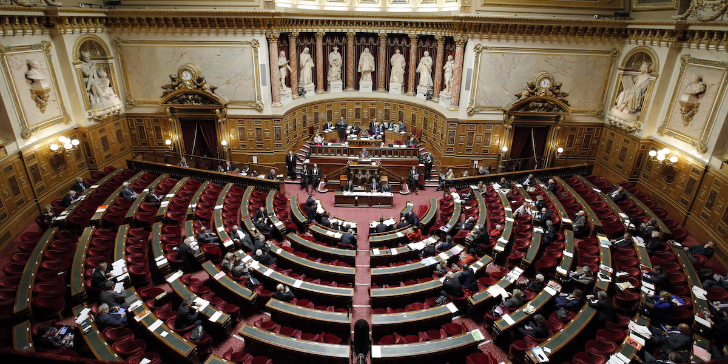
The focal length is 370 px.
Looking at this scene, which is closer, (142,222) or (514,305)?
(514,305)

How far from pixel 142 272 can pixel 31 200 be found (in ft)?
26.9

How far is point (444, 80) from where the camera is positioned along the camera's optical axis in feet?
81.8

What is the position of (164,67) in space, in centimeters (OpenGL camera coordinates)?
(-1129, 646, -2117)

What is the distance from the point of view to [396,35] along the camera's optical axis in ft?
86.1

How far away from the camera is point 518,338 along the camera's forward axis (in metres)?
10.3

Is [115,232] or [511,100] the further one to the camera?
[511,100]

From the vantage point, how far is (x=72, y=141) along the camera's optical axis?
17859 millimetres

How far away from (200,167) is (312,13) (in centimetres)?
1180

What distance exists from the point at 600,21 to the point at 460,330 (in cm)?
1812

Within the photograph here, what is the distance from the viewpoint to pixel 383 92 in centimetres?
2755

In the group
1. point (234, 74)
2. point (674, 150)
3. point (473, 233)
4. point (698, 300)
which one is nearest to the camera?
point (698, 300)

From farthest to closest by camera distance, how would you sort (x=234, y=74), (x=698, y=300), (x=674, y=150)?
(x=234, y=74)
(x=674, y=150)
(x=698, y=300)

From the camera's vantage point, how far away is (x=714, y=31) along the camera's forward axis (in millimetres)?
14977

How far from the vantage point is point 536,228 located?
1472 centimetres

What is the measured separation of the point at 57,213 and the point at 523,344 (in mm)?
17970

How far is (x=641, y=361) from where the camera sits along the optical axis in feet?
29.0

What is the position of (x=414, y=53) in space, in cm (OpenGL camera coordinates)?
(351, 888, -2594)

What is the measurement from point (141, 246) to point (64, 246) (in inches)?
98.3

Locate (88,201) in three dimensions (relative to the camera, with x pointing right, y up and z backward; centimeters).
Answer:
(-1172, -81, -1596)

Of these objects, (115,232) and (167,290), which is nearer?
(167,290)

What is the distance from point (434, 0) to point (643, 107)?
44.0ft

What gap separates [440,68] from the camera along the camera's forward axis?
24578 millimetres
